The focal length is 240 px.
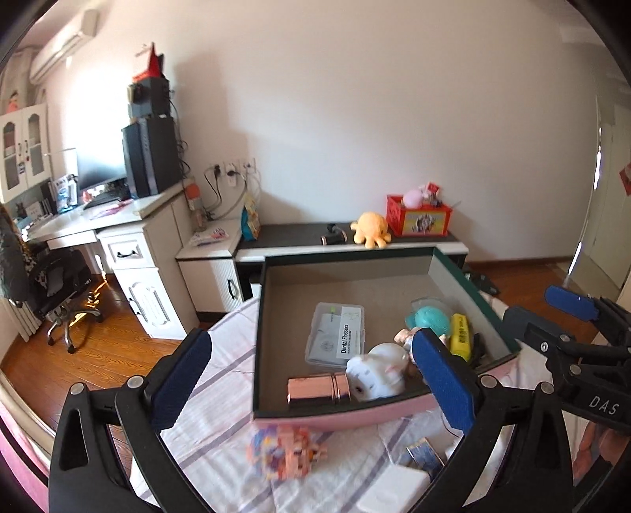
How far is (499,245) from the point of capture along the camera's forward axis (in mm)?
1510

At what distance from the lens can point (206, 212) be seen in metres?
1.285

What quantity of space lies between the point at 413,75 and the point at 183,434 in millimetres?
1569

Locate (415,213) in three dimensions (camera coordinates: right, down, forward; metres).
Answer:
(0.543, -0.234, 1.146)

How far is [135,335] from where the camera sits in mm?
1120

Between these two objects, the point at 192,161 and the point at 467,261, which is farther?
the point at 467,261

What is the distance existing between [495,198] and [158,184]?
80.81 inches

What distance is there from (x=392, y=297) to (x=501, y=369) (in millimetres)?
195

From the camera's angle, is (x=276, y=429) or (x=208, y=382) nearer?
(x=276, y=429)

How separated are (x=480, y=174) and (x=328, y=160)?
102.4 cm

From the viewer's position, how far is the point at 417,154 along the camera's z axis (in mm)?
1185

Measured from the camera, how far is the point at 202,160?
115.6 centimetres

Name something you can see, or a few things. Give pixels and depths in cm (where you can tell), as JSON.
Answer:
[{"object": "open box", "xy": [339, 412], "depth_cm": 16.1}, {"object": "white toy", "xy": [381, 371], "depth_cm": 19.0}, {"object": "clear case labelled Dental Flossers", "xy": [337, 334]}, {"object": "shiny pink tube", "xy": [318, 389], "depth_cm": 18.3}, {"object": "bed", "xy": [221, 399], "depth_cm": 21.2}, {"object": "blue patterned packet", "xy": [426, 454]}]

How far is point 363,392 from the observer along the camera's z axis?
186mm

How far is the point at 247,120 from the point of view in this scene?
1.072 meters

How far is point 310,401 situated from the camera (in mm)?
172

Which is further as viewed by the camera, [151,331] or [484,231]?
[484,231]

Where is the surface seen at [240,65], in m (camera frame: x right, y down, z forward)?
(-0.352, -0.989, 0.911)
